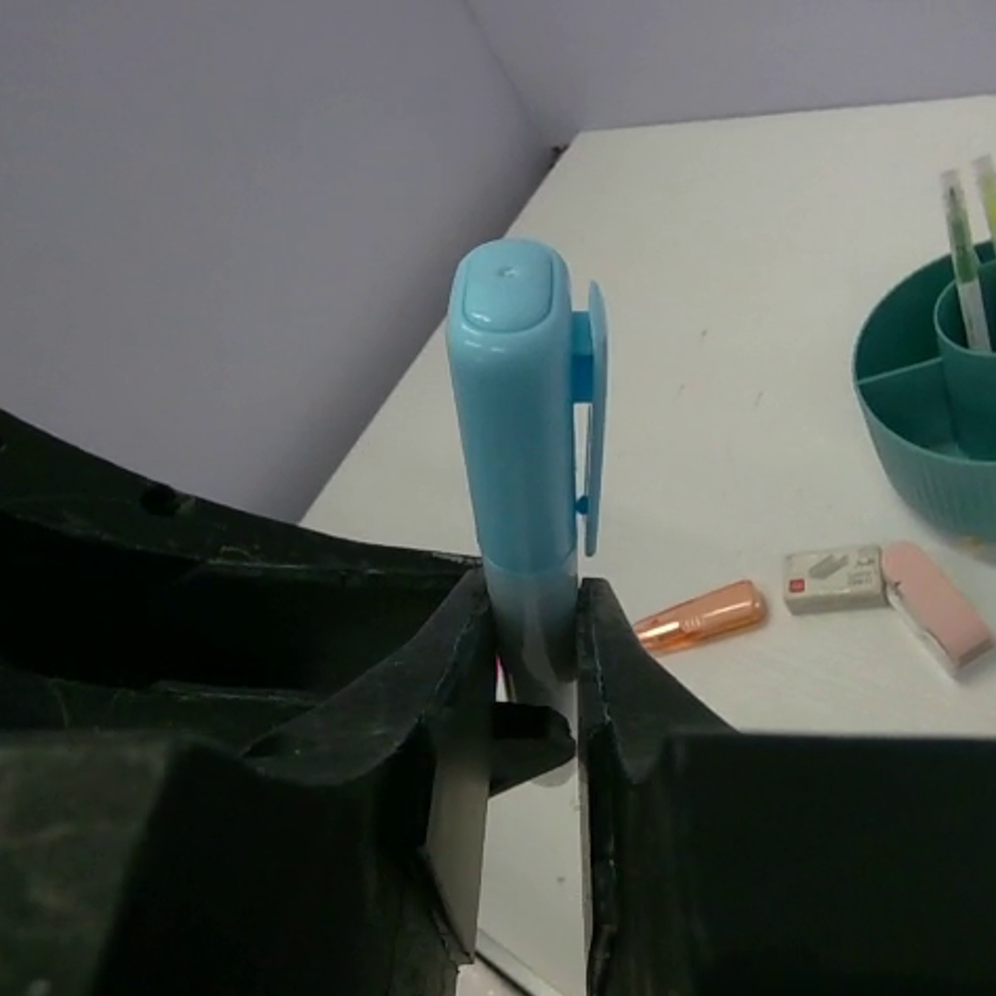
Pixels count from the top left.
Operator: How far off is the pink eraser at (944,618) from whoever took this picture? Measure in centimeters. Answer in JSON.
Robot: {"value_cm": 39.9}
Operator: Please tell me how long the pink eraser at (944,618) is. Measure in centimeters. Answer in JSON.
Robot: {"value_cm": 6.5}
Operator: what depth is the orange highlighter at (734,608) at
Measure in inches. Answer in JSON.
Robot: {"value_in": 18.8}
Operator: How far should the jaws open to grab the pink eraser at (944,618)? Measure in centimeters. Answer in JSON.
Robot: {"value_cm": 2.7}
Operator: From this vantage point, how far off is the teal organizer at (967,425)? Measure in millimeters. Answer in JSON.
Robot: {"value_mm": 424}
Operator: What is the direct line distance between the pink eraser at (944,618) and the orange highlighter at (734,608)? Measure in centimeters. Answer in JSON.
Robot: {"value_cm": 11.7}
